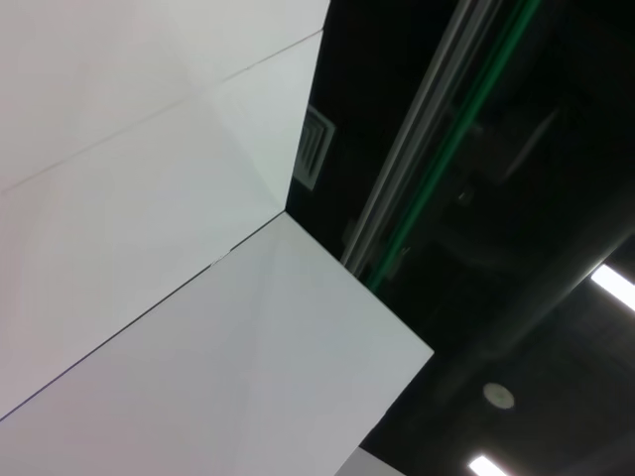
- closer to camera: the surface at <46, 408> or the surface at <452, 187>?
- the surface at <46, 408>
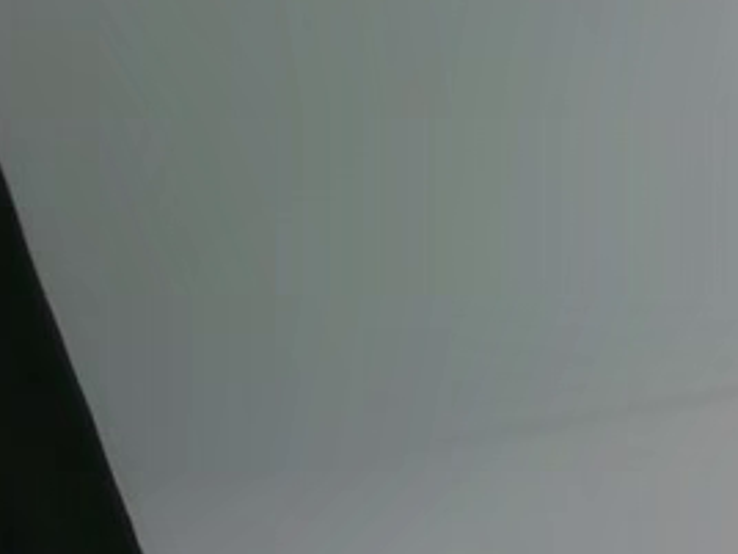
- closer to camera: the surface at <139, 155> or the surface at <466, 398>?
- the surface at <139, 155>
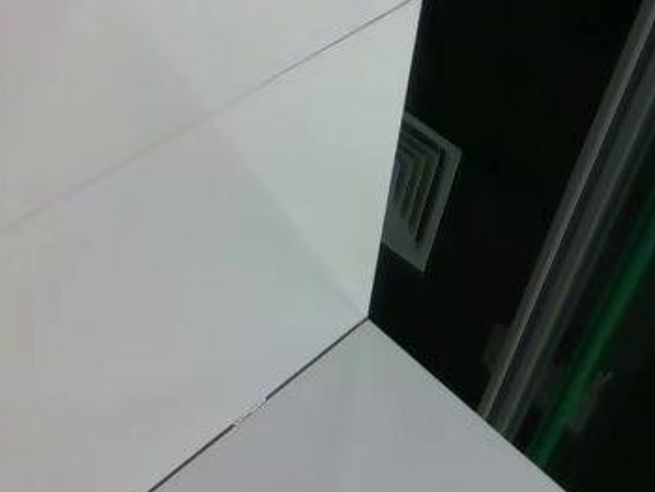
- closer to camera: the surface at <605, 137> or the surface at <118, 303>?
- the surface at <118, 303>
